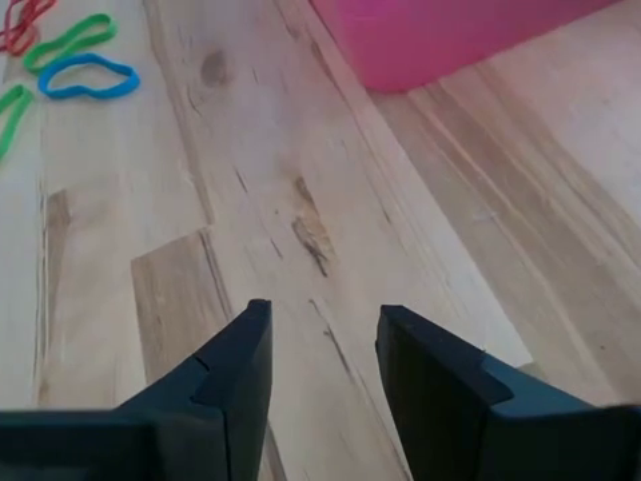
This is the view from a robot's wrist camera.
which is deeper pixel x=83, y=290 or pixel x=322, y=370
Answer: Pixel x=83, y=290
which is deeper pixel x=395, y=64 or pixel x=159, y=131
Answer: Pixel x=159, y=131
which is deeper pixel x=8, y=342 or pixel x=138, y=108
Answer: Pixel x=138, y=108
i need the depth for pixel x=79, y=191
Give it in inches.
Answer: 8.7 in
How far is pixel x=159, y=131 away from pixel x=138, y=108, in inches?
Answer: 1.1 in
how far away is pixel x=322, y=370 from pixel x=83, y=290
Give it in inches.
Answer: 4.6 in
